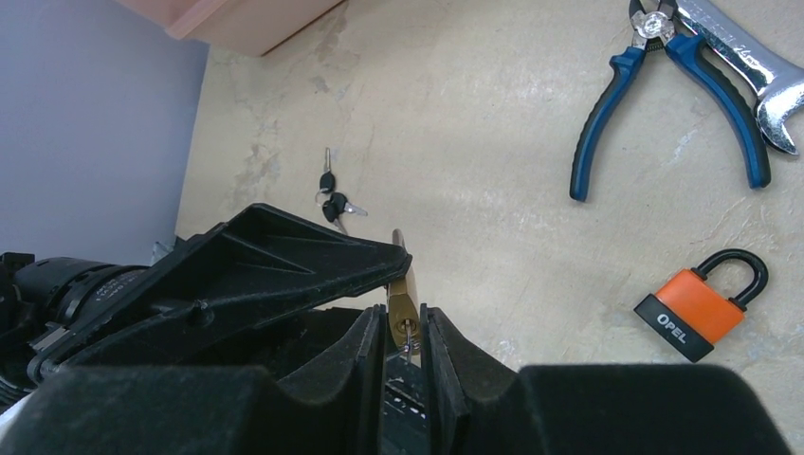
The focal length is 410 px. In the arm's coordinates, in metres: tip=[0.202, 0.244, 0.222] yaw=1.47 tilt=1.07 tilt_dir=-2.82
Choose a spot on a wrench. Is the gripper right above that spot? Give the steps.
Wrench: at (775, 76)
Spot straight below the gripper: (570, 291)
Error right in the picture ≈ 0.128 m
Error up in the picture ≈ 0.132 m
Picture right, in the arm's axes = (cos(yaw), sin(yaw)) = (cos(1.47), sin(1.47)) = (0.101, 0.995)
Picture up, in the arm's axes = (-sin(yaw), cos(yaw)) = (-0.995, 0.101)
Move = error right × picture right + error up × picture up = 0.128 × (0.101, 0.995) + 0.132 × (-0.995, 0.101) = (-0.118, 0.141) m
New position = tip + move = (0.202, 0.244) + (-0.118, 0.141) = (0.084, 0.385) m
Distance to move = √((-0.118)² + 0.141²) = 0.184 m
Lined up (within 0.02 m)? 0.184 ≥ 0.02, so no
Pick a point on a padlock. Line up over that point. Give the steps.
Padlock: at (687, 313)
Spot straight below the gripper: (570, 291)
Error right in the picture ≈ 0.076 m
Error up in the picture ≈ -0.011 m
Picture right, in the arm's axes = (cos(yaw), sin(yaw)) = (cos(1.47), sin(1.47)) = (0.101, 0.995)
Picture up, in the arm's axes = (-sin(yaw), cos(yaw)) = (-0.995, 0.101)
Move = error right × picture right + error up × picture up = 0.076 × (0.101, 0.995) + (-0.011) × (-0.995, 0.101) = (0.019, 0.075) m
New position = tip + move = (0.202, 0.244) + (0.019, 0.075) = (0.221, 0.319) m
Distance to move = √(0.019² + 0.075²) = 0.077 m
Lined up already (within 0.02 m)? 0.077 ≥ 0.02, so no
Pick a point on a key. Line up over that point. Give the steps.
Key: at (338, 201)
Spot straight below the gripper: (570, 291)
Error right in the picture ≈ -0.240 m
Error up in the picture ≈ 0.095 m
Picture right, in the arm's axes = (cos(yaw), sin(yaw)) = (cos(1.47), sin(1.47)) = (0.101, 0.995)
Picture up, in the arm's axes = (-sin(yaw), cos(yaw)) = (-0.995, 0.101)
Move = error right × picture right + error up × picture up = -0.240 × (0.101, 0.995) + 0.095 × (-0.995, 0.101) = (-0.119, -0.229) m
New position = tip + move = (0.202, 0.244) + (-0.119, -0.229) = (0.083, 0.015) m
Distance to move = √((-0.119)² + (-0.229)²) = 0.258 m
Lined up already (within 0.02 m)? 0.258 ≥ 0.02, so no
